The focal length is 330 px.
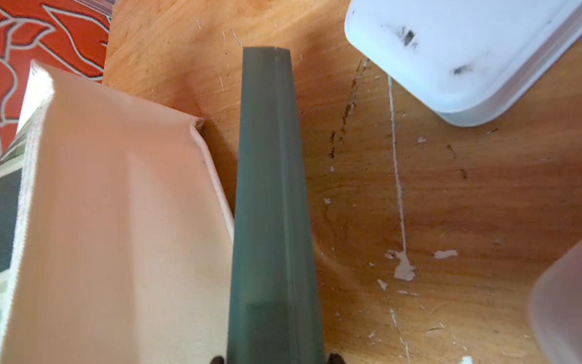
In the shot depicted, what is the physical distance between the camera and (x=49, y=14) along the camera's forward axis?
22.69 inches

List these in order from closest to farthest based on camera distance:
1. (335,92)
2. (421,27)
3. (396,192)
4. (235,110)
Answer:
(421,27) → (396,192) → (335,92) → (235,110)

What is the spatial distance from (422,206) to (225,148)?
0.176 m

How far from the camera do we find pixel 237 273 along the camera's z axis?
0.332 ft

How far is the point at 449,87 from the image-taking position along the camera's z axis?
0.135m

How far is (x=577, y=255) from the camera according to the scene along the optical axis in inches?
4.58

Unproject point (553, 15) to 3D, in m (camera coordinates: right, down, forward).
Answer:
(0.089, -0.053, 0.116)

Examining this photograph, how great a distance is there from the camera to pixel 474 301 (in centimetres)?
14.1

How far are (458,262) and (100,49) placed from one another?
2.359 ft

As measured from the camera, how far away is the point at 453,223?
5.97 inches

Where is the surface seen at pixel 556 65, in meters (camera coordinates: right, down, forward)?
(0.105, -0.043, 0.135)

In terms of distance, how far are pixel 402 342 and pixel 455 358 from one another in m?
0.023

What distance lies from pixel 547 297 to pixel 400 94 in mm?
107

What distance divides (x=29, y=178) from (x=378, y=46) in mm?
195

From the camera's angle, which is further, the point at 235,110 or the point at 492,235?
the point at 235,110

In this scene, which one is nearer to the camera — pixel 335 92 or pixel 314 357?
pixel 314 357

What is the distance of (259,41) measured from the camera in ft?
0.903

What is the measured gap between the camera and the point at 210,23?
341 millimetres

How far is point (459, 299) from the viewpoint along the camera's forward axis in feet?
0.475

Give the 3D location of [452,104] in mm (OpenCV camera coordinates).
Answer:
(65, -29, 135)

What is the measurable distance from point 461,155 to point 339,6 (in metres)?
0.127

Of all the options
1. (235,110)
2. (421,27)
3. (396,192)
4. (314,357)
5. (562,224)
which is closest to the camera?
(314,357)

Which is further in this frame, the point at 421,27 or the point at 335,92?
the point at 335,92
